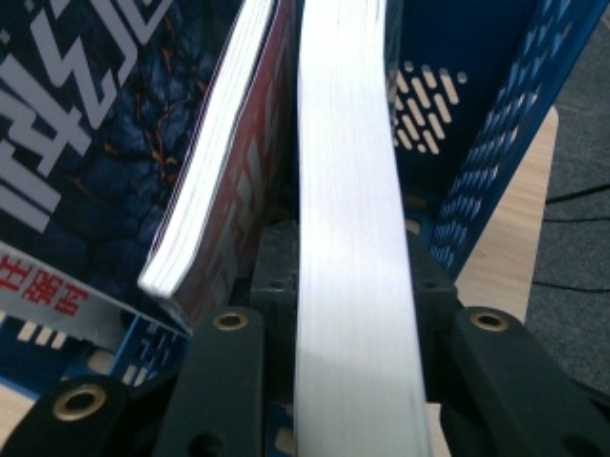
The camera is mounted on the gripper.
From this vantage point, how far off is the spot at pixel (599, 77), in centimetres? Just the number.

113.9

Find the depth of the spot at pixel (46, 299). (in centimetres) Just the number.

23.2

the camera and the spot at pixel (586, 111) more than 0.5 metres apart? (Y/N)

Y.

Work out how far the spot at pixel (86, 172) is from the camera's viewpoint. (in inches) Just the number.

6.0

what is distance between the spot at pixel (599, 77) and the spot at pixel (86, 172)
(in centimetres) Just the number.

138.6

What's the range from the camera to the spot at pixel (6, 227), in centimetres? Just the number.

12.5

